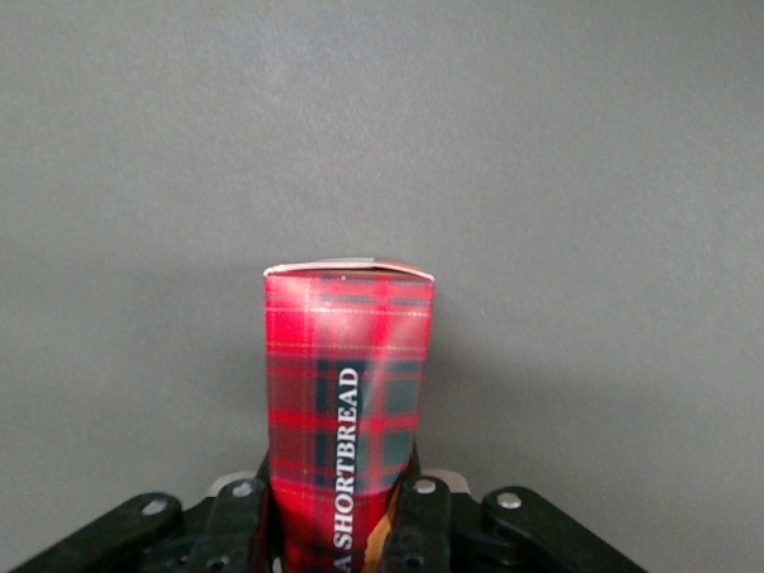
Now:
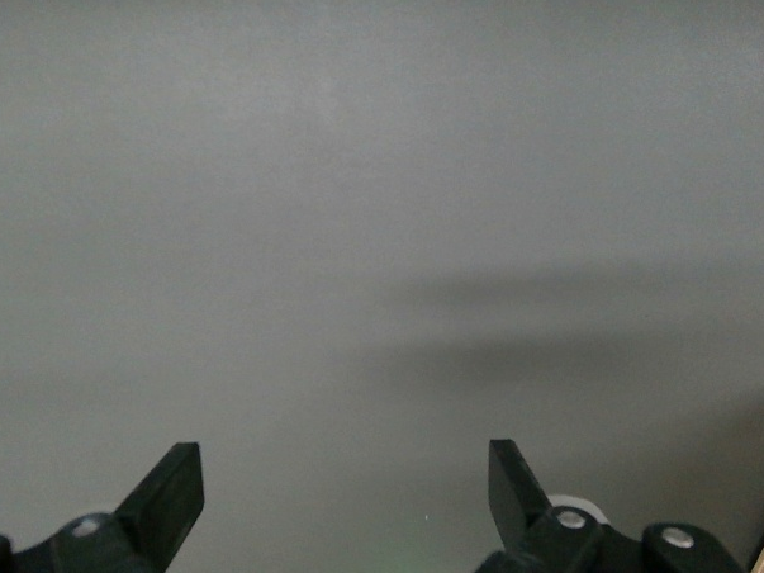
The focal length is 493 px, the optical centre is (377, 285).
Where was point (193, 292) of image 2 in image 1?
out of view
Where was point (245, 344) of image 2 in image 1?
out of view
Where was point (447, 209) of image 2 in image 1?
[473, 360]
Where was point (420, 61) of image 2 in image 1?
[511, 33]
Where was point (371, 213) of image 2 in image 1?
hidden
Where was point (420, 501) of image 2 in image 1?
out of view
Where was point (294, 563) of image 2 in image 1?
out of view
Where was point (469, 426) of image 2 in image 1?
out of view
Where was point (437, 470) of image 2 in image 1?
out of view
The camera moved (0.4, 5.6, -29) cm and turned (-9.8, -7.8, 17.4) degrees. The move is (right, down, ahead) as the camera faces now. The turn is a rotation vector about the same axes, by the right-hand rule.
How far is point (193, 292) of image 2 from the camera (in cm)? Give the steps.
Same point in image 1: out of view, so can't triangulate
Estimated depth ≈ 54.6 cm
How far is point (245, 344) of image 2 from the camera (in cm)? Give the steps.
Same point in image 1: out of view, so can't triangulate
Estimated depth ≈ 55.8 cm
